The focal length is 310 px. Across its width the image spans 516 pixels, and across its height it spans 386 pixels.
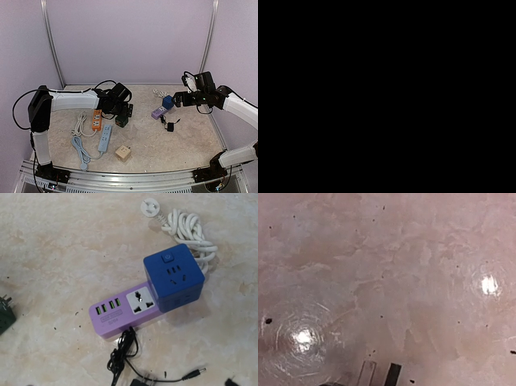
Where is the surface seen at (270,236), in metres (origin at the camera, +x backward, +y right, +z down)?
(-0.202, -0.082, -0.038)

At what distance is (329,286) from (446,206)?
4.22 inches

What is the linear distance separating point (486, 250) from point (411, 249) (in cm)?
5.8

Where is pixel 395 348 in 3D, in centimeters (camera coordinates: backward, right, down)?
(-19.4, 0.6, 3.8)

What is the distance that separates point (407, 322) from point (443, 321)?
24mm

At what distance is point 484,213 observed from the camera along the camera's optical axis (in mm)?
229

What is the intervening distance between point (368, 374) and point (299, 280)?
0.08m

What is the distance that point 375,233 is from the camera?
0.21 m

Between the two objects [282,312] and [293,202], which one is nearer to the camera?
[282,312]

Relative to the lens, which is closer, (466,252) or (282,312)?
(282,312)

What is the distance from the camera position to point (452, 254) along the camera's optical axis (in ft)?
0.71

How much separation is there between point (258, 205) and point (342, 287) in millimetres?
90

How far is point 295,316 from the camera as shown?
191 mm

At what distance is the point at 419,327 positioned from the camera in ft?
0.66

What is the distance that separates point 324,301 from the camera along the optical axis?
19.6cm

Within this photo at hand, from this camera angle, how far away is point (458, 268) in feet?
0.70

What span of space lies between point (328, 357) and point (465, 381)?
0.302 ft

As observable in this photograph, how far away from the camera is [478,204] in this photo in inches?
9.07

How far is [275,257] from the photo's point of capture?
199mm

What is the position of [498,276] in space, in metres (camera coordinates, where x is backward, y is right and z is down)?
(-0.217, 0.083, -0.009)
